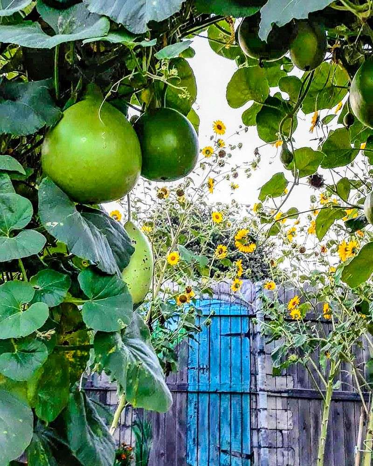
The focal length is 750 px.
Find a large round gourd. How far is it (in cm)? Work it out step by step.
Position in the image: (93, 152)
Edge pixels: (89, 88), (99, 202)
Size in pixels = sqrt((99 - 89)^2 + (202 - 88)^2) = 114 px
Actual size ≈ 22.7 cm
Distance from the camera = focal length * actual size / size in pixels = 750 * 22.7 / 114 = 149.3 cm
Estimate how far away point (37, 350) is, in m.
1.455
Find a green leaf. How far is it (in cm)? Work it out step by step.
Position in the image: (134, 365)
Edge pixels: (115, 332), (162, 412)
Size in pixels = sqrt((162 - 115)^2 + (412 - 332)^2) = 93 px
Actual size ≈ 19.1 cm
Distance from the camera = focal length * actual size / size in pixels = 750 * 19.1 / 93 = 154.0 cm
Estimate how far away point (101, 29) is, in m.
1.335
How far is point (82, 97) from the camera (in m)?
1.564
